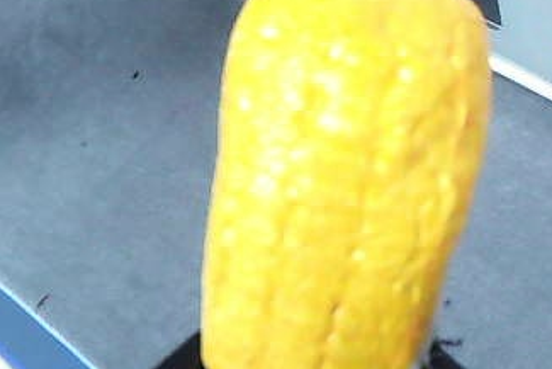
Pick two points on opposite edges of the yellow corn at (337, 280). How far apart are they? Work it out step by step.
Physical size ≈ 3.3 cm
Opposite edges: (204, 267), (439, 291)
Apparent size = √((439 - 204)² + (291 - 267)²) = 236 px
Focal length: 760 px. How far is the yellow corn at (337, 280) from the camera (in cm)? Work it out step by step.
Distance from the camera = focal length · physical size / apparent size = 760 · 3.3 / 236 = 10.6 cm
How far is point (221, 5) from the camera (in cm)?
51.9
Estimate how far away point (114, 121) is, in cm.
49.9
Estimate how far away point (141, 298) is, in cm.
44.7
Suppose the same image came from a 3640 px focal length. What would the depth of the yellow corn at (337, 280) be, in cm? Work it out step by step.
Distance from the camera = focal length · physical size / apparent size = 3640 · 3.3 / 236 = 50.9 cm
